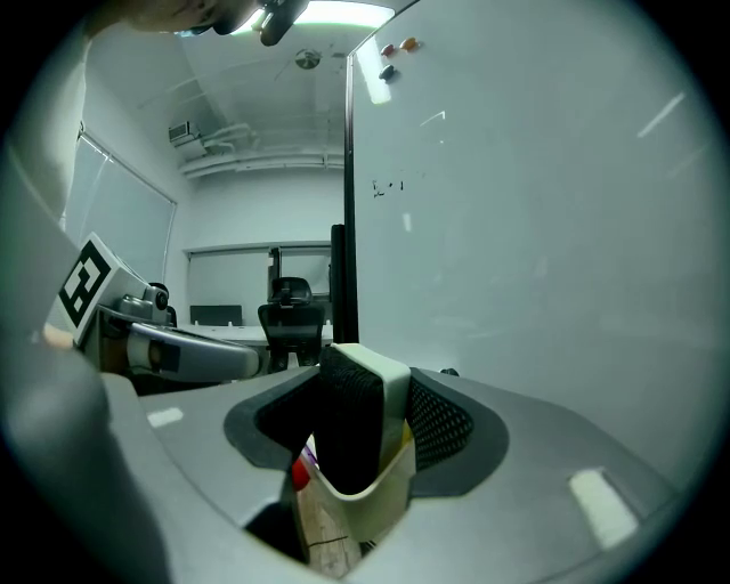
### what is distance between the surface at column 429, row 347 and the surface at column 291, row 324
About 4ft apart.

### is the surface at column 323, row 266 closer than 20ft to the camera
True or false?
true

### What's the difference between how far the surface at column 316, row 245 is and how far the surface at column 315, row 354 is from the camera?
3ft, approximately.

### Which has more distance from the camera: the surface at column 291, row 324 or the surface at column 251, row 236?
The surface at column 251, row 236, by depth.

